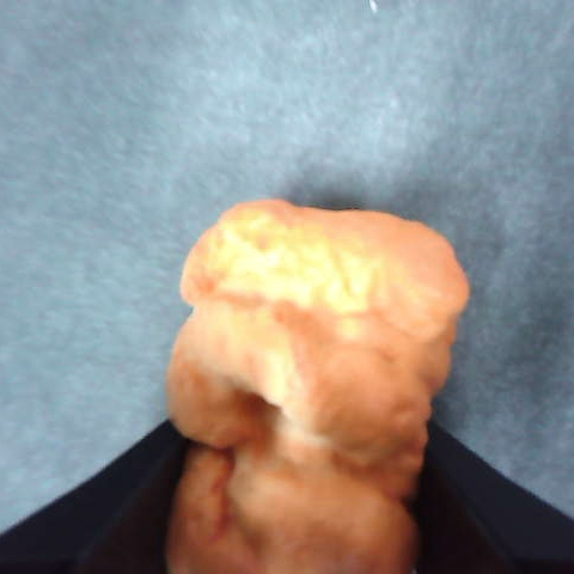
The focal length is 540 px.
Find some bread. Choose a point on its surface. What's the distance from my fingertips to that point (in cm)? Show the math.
Where the fingertips would meet: pixel (298, 414), depth ≈ 12.3 cm
Bread: pixel (310, 361), depth ≈ 8.0 cm
Ahead = object depth − fingertip depth = 8.0 − 12.3 = -4.3 cm
Right of the fingertips ≈ 0.1 cm
Down from the fingertips ≈ -1.8 cm
Distance = √(ahead² + right² + down²) = √((-4.3)² + 0.1² + (-1.8)²) = 4.7 cm
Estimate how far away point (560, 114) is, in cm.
13.0
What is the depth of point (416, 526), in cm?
9.5
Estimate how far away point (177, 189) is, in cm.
14.4
